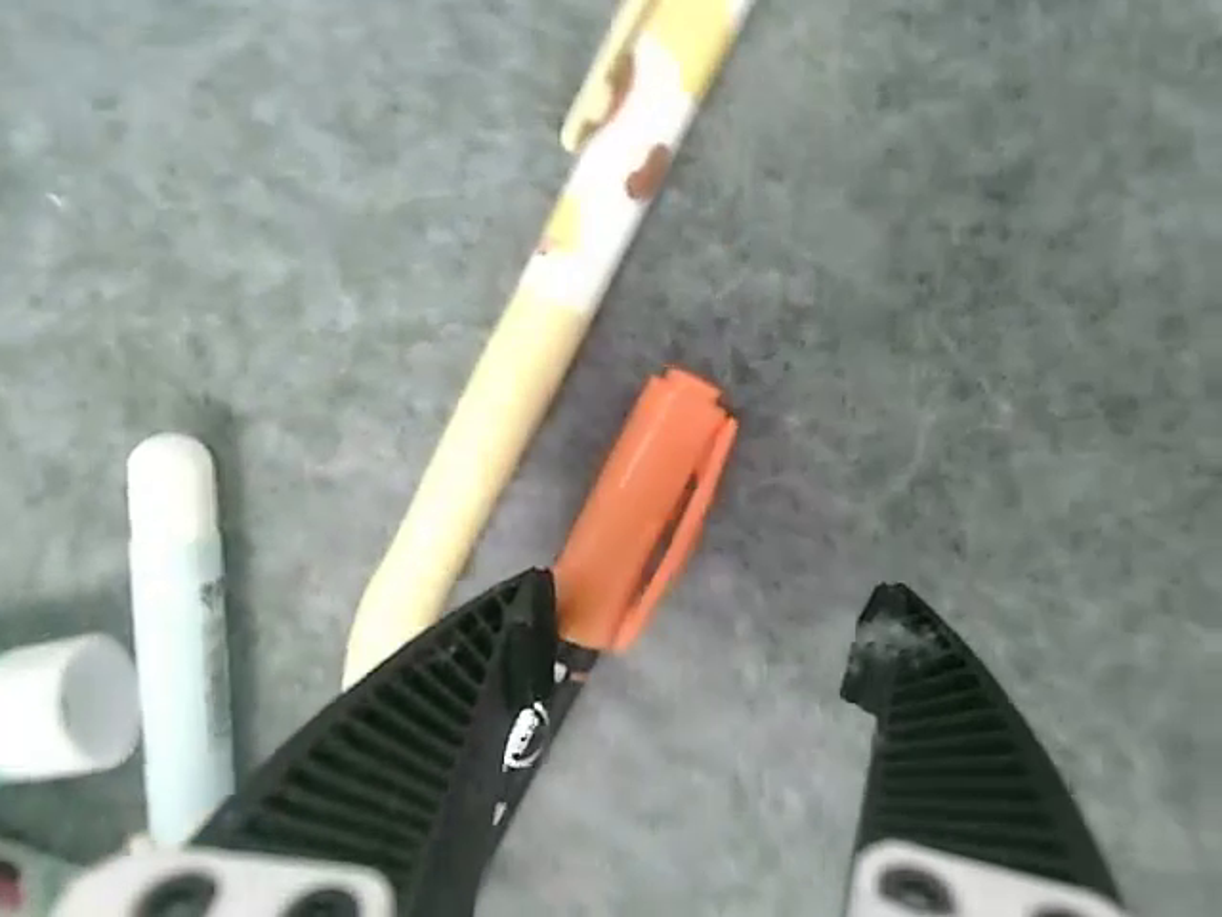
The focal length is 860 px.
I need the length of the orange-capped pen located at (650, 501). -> 4.3 cm
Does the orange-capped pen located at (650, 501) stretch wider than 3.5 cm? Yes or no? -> no
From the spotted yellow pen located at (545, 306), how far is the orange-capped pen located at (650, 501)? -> 3.2 cm
